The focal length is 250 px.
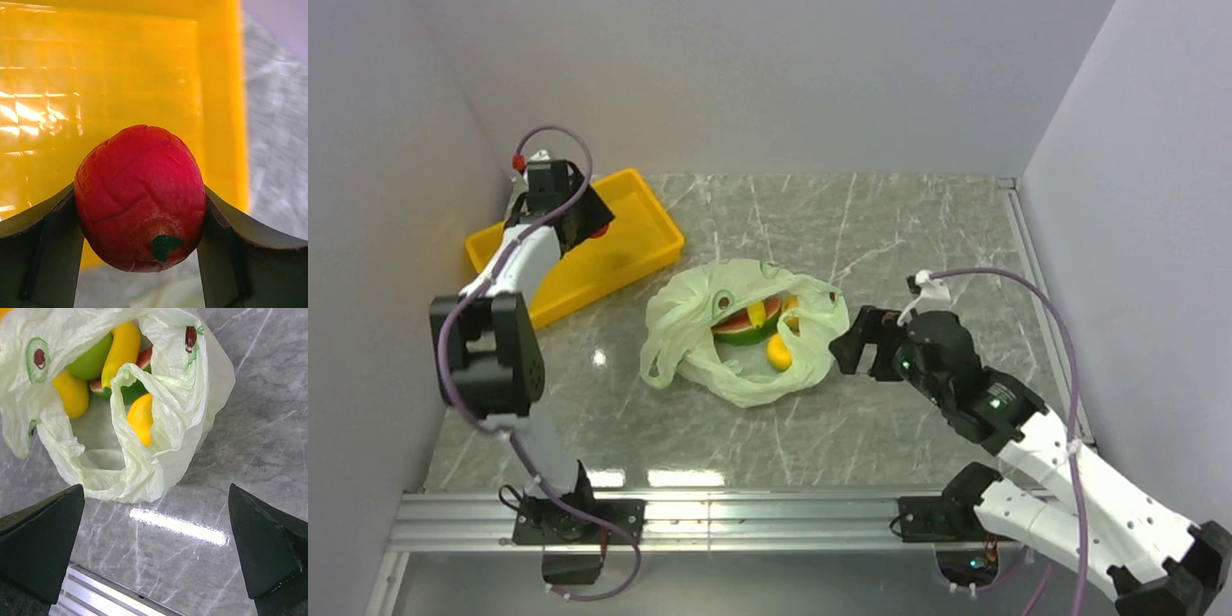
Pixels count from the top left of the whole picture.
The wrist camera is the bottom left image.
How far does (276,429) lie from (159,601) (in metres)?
0.261

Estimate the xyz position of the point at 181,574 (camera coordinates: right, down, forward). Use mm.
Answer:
(35, 143, 319)

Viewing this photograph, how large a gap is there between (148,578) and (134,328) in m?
0.338

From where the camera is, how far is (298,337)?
0.904ft

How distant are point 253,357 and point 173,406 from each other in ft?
0.548

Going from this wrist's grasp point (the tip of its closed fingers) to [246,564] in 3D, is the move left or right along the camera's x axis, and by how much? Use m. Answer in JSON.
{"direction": "right", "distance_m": 0.043}

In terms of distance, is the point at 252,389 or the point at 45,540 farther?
the point at 252,389

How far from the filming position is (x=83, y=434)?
1.389ft

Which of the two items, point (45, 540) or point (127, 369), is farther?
point (127, 369)

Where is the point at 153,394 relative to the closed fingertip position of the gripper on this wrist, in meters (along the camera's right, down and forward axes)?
(-0.001, -0.072, 0.054)

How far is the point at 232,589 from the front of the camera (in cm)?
28.7

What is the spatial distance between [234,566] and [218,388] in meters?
0.200

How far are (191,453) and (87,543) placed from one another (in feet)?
0.873

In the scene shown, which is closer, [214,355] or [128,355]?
[214,355]

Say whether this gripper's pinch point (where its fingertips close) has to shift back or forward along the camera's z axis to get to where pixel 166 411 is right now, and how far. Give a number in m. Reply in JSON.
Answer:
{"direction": "forward", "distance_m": 0.047}

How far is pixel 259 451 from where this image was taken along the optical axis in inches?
11.24

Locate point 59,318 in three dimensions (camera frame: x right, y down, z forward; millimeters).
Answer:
(-100, -151, 266)

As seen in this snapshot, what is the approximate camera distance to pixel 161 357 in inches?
8.96

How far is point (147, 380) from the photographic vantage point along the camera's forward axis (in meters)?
0.213

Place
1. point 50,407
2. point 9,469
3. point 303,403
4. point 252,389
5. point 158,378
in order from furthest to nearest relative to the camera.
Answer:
point 9,469 > point 50,407 > point 252,389 > point 303,403 > point 158,378

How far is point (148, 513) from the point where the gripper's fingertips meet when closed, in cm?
20.7

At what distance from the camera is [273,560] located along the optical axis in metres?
0.086

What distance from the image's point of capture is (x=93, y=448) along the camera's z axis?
410mm

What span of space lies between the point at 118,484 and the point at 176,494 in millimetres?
102

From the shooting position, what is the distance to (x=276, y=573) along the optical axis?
0.084 metres

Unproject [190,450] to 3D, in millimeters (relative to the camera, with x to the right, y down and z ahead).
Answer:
(30, -9, 209)

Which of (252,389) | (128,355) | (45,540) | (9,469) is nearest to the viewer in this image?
(45,540)
